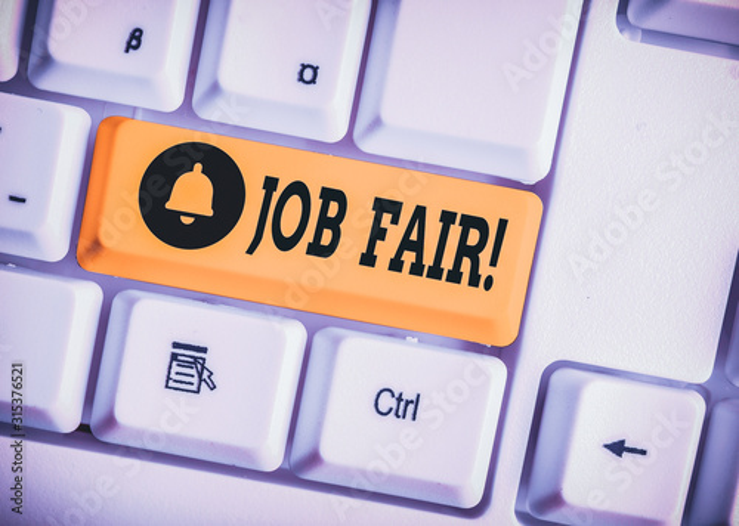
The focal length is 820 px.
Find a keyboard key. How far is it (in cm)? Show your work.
Location: (308, 232)
Edge pixels: (90, 192), (529, 268)
Apparent size = √((529 - 90)² + (268 - 192)²) = 446 px
Actual size ≈ 5.1 cm
Distance from the camera = focal length × actual size / apparent size = 820 × 5.1 / 446 = 9.4 cm
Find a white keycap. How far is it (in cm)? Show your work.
Location: (398, 417)
Edge pixels: (302, 402), (494, 433)
Apparent size = √((494 - 302)² + (433 - 402)²) = 194 px
Actual size ≈ 2.2 cm
Distance from the camera = focal length × actual size / apparent size = 820 × 2.2 / 194 = 9.3 cm
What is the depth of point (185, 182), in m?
0.09
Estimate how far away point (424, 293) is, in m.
0.09
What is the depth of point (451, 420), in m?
0.09
